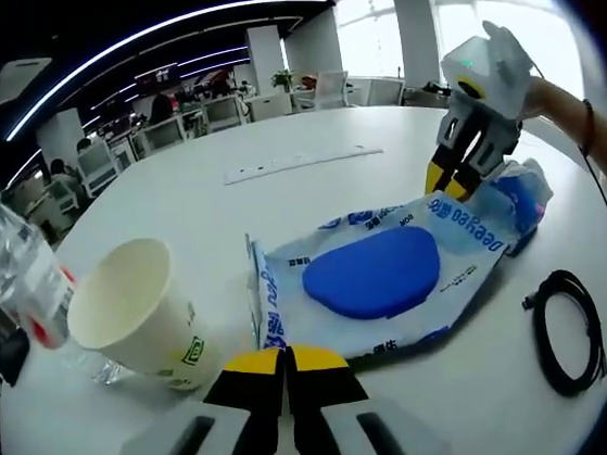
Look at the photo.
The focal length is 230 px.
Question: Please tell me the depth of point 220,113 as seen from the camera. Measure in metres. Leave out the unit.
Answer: 2.164

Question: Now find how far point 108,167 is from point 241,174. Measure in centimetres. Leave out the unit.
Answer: 285.0

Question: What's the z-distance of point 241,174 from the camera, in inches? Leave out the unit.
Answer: 15.0

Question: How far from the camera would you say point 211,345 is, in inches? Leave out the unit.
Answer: 4.8

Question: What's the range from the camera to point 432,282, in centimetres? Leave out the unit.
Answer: 14.3

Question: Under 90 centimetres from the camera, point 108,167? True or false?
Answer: false

